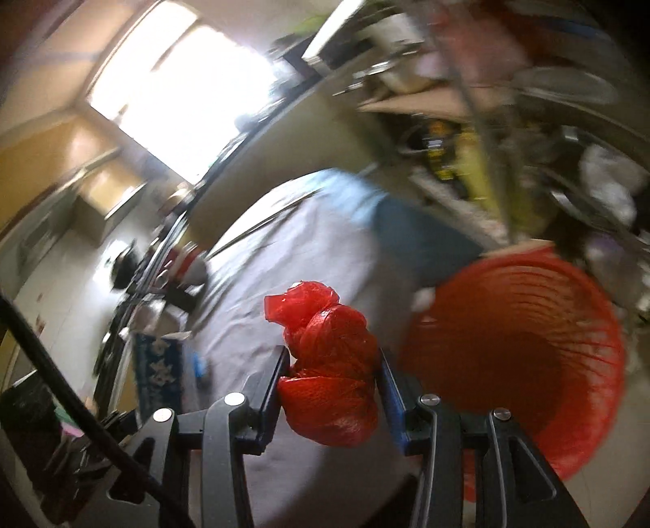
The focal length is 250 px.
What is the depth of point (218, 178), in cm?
143.1
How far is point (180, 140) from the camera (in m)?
1.642
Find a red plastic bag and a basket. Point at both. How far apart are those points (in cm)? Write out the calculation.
Red plastic bag: at (328, 398), depth ≈ 9.2 cm
Basket: at (522, 334), depth ≈ 22.7 cm
Difference across the image ≈ 23.1 cm
Depth difference = 22.7 − 9.2 = 13.5 cm
Distance = √(difference across the image² + depth difference²) = √(23.1² + 13.5²) = 26.8 cm
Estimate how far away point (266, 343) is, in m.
0.326
